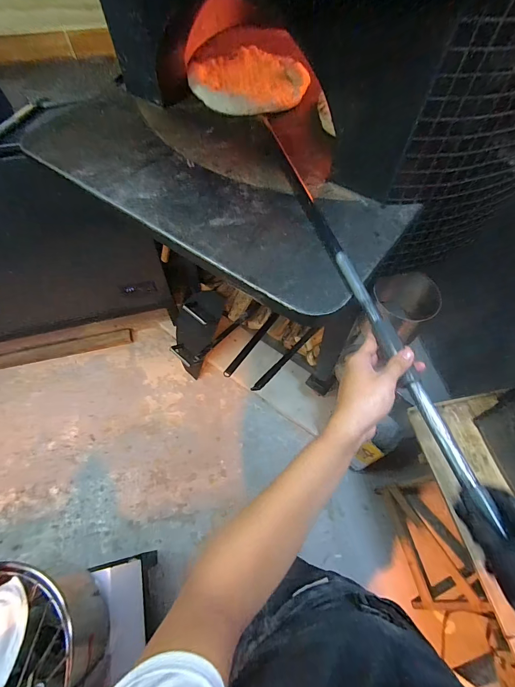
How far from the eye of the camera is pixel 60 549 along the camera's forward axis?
129.8cm

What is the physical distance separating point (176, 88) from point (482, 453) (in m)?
1.182

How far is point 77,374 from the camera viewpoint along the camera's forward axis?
5.522ft

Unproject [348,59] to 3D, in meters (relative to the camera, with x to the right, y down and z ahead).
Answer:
(0.135, -0.422, 0.487)

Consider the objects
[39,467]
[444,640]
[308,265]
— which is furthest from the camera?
[39,467]

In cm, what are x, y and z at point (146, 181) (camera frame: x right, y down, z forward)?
(-21.8, -31.8, 64.1)

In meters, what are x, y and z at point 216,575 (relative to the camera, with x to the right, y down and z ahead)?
(-0.042, 0.238, 0.335)

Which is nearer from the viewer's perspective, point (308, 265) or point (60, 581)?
point (308, 265)

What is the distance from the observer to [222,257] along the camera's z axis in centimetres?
55.0

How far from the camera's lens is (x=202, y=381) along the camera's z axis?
5.385 feet

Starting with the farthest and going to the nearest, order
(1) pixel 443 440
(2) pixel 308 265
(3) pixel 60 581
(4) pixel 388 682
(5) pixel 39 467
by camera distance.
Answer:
1. (5) pixel 39 467
2. (3) pixel 60 581
3. (2) pixel 308 265
4. (1) pixel 443 440
5. (4) pixel 388 682

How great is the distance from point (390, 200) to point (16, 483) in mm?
1774

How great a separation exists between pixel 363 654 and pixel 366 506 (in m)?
1.150

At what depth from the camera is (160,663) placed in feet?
0.842

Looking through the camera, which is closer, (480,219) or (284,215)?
(284,215)

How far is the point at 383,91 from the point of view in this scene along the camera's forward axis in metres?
0.493

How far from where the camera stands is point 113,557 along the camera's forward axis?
4.171ft

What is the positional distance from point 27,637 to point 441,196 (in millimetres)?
1224

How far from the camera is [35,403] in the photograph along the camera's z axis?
1.610 meters

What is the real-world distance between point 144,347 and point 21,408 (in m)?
0.638

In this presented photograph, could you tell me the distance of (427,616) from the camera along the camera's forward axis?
1192 millimetres

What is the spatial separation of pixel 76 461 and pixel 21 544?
34.8 centimetres

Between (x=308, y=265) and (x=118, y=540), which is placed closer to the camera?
(x=308, y=265)
